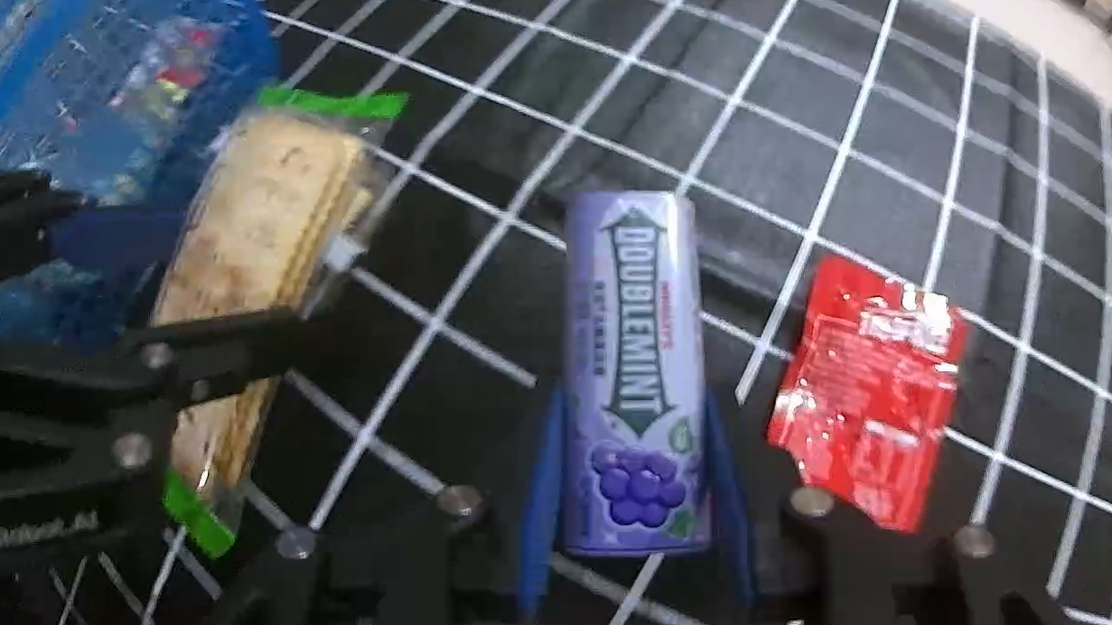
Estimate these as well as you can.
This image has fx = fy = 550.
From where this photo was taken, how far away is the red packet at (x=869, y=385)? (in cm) 17.0 cm
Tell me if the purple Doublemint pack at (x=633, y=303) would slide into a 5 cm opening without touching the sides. Yes
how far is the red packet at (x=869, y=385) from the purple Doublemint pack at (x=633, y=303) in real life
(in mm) 103 mm
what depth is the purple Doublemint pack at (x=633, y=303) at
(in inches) 4.5 in
